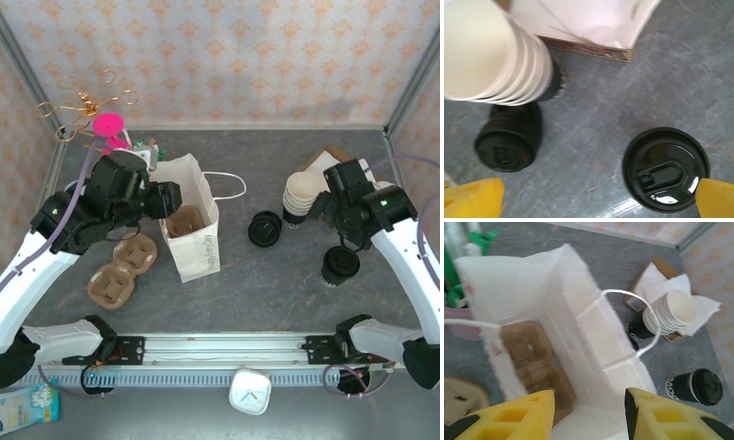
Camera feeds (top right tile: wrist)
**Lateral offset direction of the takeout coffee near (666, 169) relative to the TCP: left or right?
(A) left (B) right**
B

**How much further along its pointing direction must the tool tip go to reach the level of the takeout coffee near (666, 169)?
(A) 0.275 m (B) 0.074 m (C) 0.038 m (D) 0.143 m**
B

